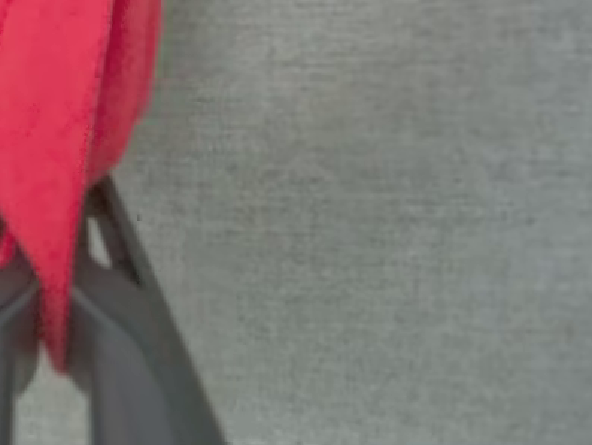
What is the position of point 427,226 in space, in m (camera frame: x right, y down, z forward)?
(0.026, 0.000, 0.172)

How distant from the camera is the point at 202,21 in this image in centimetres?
16.0

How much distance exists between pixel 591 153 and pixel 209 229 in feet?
0.253

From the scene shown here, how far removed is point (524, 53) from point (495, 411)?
0.074 m

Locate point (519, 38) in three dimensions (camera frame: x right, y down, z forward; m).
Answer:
(0.043, -0.038, 0.167)

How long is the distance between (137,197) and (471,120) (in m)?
0.071

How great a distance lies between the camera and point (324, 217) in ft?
0.559

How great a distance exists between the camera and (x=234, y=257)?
0.170 metres

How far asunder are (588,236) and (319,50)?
0.065 meters

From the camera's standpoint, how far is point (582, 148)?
0.172 metres

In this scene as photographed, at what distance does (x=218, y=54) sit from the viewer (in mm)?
161

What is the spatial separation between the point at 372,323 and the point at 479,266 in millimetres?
25

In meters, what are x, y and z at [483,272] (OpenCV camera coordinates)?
(0.036, 0.010, 0.175)

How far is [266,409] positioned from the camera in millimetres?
174

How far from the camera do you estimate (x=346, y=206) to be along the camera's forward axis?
0.170 m

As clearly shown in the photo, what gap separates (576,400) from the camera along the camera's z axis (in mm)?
181

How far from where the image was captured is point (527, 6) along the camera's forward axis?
16.6cm
